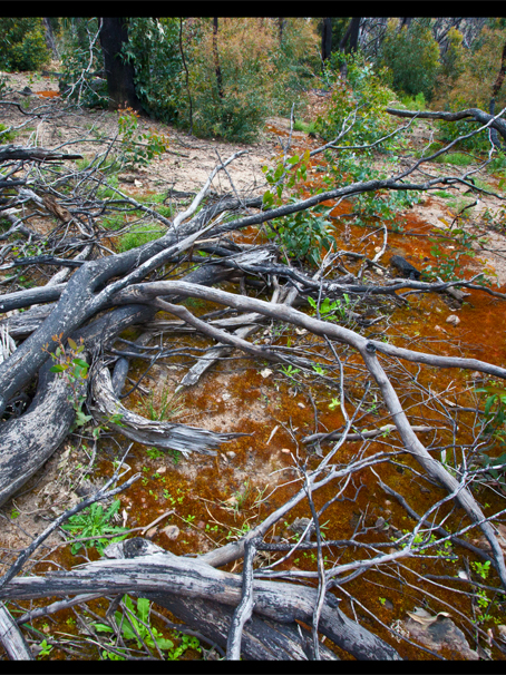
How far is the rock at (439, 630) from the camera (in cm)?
164.6
